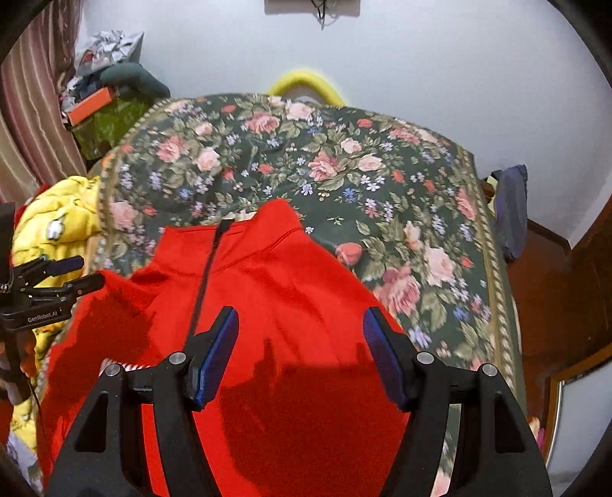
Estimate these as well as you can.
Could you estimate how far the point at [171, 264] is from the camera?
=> 28.2 centimeters
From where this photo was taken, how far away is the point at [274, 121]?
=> 37.8 centimeters
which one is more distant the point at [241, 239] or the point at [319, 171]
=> the point at [319, 171]
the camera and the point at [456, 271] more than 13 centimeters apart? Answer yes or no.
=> yes
